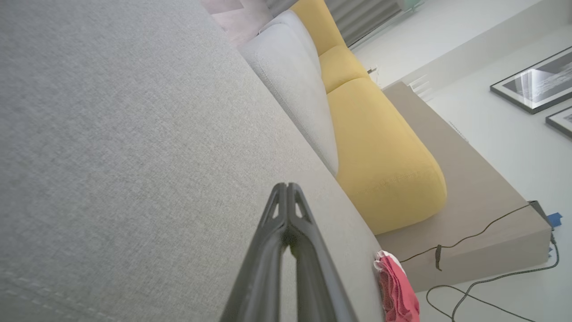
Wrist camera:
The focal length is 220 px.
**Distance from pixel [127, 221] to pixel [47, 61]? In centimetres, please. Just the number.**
12.4

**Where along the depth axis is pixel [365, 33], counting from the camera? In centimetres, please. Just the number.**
326.5

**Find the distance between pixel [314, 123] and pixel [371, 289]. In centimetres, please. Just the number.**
54.3

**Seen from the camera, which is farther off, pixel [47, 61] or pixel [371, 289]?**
pixel [371, 289]

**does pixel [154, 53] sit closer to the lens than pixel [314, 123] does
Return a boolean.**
True

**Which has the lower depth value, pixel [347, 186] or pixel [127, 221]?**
pixel [127, 221]

